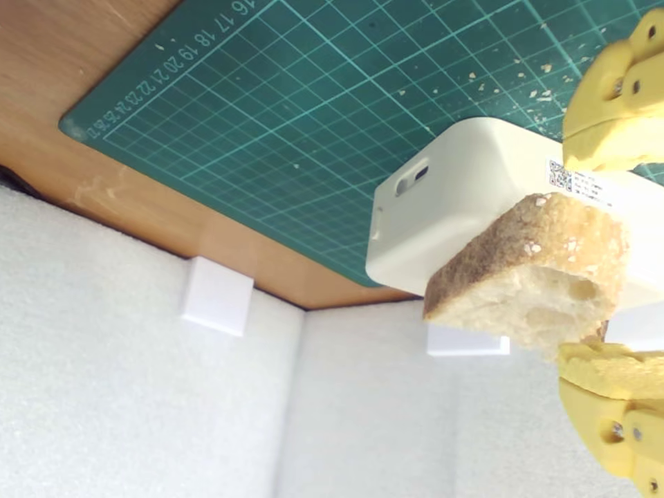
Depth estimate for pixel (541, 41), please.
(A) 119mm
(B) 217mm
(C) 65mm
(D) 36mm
(B) 217mm
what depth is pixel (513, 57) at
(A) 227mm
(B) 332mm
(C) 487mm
(A) 227mm
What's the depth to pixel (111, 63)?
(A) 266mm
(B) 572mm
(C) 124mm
(A) 266mm
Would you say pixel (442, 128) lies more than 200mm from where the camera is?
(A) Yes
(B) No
(A) Yes
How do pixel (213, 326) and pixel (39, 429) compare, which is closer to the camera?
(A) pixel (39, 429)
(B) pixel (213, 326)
(A) pixel (39, 429)
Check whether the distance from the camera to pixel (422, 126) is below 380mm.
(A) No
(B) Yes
(B) Yes
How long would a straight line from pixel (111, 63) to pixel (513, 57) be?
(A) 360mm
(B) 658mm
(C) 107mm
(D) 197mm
(D) 197mm
